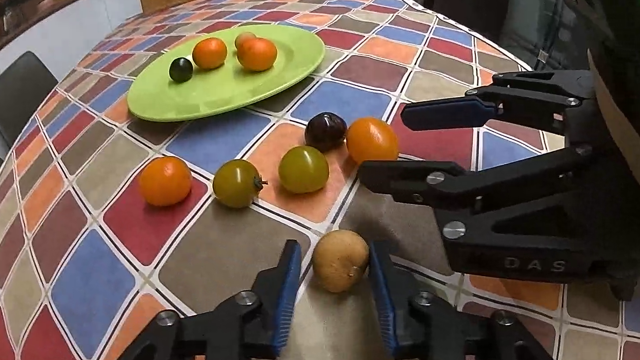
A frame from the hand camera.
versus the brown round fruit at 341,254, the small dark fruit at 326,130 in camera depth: farther
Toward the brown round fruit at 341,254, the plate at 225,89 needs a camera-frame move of 10.5 centimeters right, 11.6 centimeters down and 12.3 centimeters back.
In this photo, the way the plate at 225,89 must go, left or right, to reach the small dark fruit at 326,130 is right.
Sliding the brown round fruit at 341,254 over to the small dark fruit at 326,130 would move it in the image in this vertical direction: up.
